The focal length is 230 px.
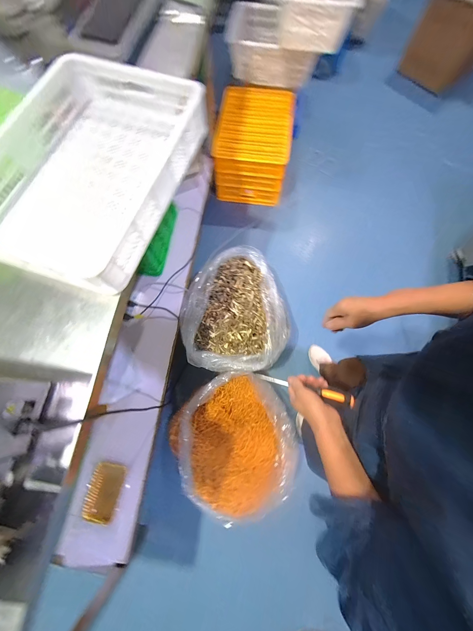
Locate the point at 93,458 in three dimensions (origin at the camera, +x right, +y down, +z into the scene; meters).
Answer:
(-0.543, 0.546, 0.852)

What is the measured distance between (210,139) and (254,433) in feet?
4.724

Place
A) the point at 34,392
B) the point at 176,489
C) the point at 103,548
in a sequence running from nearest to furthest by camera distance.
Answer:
the point at 34,392 < the point at 103,548 < the point at 176,489

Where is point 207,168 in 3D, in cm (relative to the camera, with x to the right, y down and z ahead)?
(-15.5, -78.6, 123.0)

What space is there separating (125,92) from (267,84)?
117.3cm

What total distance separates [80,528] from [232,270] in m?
1.141

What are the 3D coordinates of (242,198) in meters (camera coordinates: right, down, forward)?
(0.040, -0.737, 1.450)

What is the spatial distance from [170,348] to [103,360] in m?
0.277

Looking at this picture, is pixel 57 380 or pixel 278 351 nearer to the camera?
pixel 57 380

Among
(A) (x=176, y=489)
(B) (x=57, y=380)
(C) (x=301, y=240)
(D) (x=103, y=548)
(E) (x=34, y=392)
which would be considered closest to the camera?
(E) (x=34, y=392)

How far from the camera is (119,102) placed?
0.681m

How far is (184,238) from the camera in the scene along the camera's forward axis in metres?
1.192

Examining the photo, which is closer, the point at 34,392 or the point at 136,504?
the point at 34,392

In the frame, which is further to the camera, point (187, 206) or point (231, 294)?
point (187, 206)

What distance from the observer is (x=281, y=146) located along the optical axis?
1.261 meters

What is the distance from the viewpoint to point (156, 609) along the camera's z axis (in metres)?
1.026

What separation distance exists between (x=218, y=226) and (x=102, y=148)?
78.3 cm

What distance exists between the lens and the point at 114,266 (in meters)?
0.482

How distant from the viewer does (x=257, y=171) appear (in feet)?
4.210

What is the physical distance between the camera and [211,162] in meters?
1.240

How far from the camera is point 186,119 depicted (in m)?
0.597

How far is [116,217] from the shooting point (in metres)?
0.584

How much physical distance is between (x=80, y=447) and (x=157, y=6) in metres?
1.615
